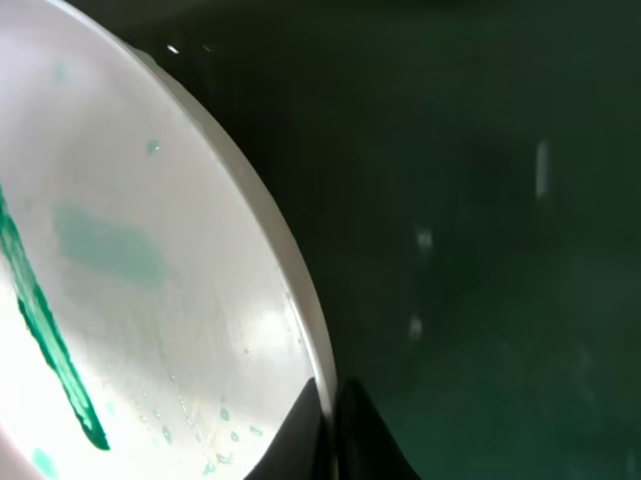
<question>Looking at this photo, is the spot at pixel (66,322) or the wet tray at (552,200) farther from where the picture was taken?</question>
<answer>The spot at pixel (66,322).</answer>
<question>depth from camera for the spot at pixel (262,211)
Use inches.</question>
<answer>Around 3.8 in.</answer>
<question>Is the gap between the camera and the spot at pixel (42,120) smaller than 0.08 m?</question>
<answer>No.</answer>
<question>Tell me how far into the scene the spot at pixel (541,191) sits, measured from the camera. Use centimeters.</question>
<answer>Around 12.6 cm.</answer>
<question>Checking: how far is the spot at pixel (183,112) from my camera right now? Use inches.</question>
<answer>Around 3.9 in.</answer>
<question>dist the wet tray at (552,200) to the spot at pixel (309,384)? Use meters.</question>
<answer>Around 0.091 m.</answer>
